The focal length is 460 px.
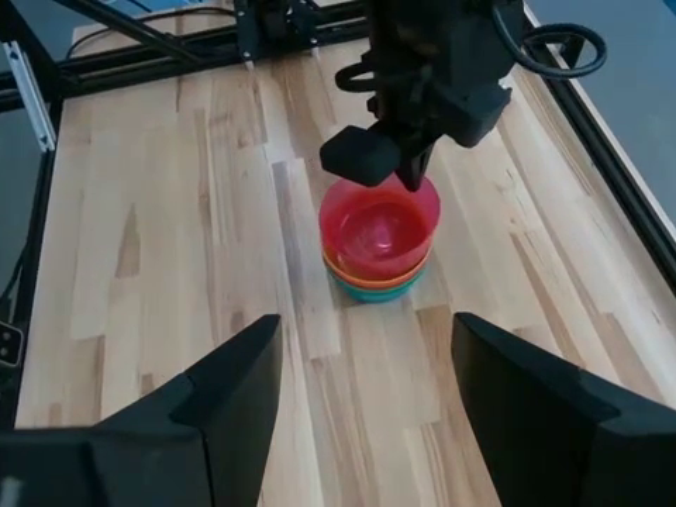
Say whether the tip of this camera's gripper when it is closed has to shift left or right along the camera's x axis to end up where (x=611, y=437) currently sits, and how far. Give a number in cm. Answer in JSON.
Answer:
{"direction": "right", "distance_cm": 2.5}

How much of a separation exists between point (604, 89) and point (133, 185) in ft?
6.434

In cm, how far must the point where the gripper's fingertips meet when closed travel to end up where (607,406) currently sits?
5.4

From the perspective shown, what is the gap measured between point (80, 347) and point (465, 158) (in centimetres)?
53.4

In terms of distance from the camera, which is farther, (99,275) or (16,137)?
(16,137)

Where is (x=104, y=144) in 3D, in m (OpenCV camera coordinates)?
(-0.354, -0.166, 0.684)

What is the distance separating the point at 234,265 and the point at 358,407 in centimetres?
22.6

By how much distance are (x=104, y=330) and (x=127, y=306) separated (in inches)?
1.44

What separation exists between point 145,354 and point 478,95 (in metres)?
0.433

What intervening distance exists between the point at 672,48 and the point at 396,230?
2.219 m

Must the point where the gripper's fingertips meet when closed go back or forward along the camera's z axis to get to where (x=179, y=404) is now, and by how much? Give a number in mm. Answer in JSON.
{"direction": "back", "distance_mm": 46}

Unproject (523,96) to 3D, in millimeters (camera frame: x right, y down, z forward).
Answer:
(267, -227, 663)

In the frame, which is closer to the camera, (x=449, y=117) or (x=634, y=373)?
(x=449, y=117)

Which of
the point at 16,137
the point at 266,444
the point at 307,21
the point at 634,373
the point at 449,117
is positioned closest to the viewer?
the point at 266,444

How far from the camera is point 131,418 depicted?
60 mm

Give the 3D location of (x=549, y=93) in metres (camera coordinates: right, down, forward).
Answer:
(0.305, -0.231, 0.661)

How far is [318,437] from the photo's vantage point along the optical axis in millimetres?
459

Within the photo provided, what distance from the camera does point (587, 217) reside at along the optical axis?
1.824 feet

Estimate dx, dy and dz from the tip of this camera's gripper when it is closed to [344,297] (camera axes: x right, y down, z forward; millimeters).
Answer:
(-1, 32, 421)

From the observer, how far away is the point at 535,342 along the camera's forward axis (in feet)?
1.600

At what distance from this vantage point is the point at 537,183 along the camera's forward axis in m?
0.586

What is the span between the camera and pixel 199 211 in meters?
0.607

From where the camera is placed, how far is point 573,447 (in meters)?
0.062

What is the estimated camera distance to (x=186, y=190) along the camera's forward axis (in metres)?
0.626

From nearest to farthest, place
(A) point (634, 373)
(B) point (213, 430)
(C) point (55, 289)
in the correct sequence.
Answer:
(B) point (213, 430) < (A) point (634, 373) < (C) point (55, 289)

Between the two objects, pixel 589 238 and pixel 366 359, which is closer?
pixel 366 359

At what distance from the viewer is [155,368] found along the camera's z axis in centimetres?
50.3
